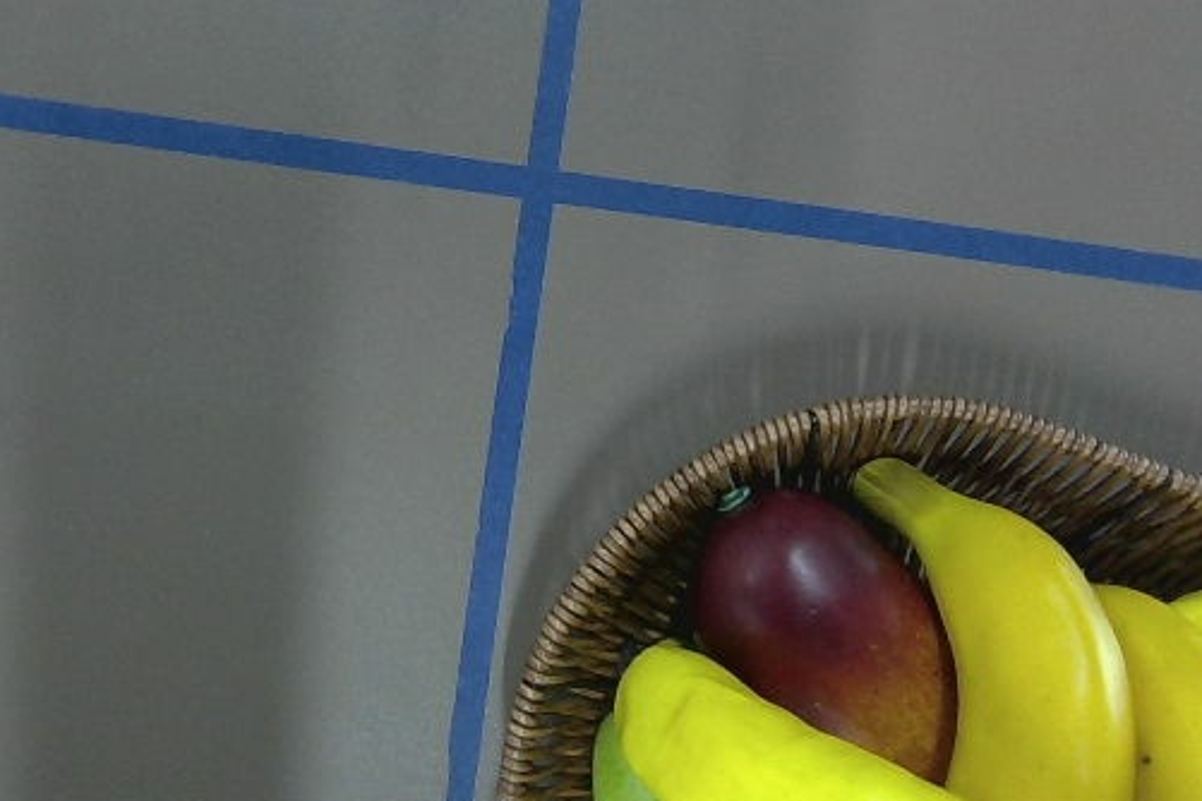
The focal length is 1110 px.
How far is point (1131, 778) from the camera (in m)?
0.26
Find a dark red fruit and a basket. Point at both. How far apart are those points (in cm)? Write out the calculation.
Dark red fruit: pixel (816, 617), depth: about 29.1 cm
Basket: pixel (557, 687), depth: about 31.8 cm
Gap across the image: about 7.1 cm
Depth gap = 31.8 - 29.1 = 2.7 cm
Total distance = sqrt(gap across the image^2 + depth gap^2) = sqrt(7.1^2 + 2.7^2) = 7.6 cm
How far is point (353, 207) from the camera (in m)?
0.34
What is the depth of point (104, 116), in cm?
33.8
